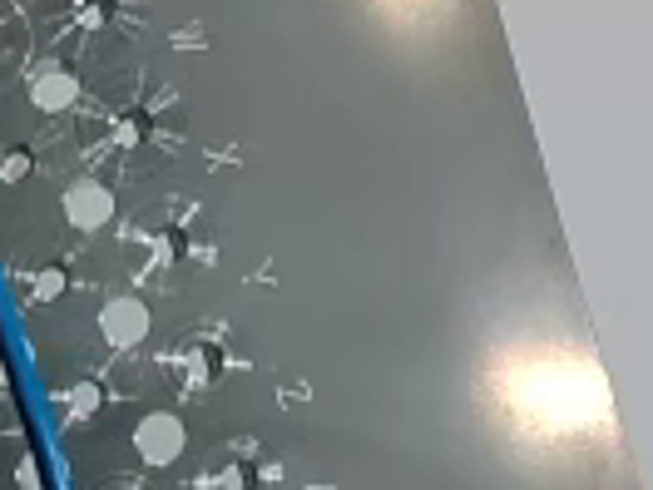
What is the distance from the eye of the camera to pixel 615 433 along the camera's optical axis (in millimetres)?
250

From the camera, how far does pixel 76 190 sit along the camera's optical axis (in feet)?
0.788

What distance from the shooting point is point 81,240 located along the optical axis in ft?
0.785

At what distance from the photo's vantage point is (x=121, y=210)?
0.241 meters

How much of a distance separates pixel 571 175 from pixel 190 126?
0.065 m

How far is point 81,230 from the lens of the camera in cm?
24.0

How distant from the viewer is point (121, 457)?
23.7cm

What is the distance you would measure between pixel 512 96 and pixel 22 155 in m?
0.079

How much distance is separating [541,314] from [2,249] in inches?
3.46

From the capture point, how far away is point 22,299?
0.778 ft

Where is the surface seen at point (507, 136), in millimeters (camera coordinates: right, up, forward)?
(28, 17, 250)

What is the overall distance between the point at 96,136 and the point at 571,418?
0.089m

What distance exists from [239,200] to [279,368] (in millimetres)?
28

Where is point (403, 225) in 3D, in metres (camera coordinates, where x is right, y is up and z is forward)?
(0.012, 0.003, 0.248)

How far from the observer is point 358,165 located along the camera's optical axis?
0.812ft

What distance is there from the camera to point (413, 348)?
24.6 cm

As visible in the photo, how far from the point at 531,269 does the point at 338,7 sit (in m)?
0.053

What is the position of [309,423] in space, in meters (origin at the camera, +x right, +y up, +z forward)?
(-0.003, -0.029, 0.242)
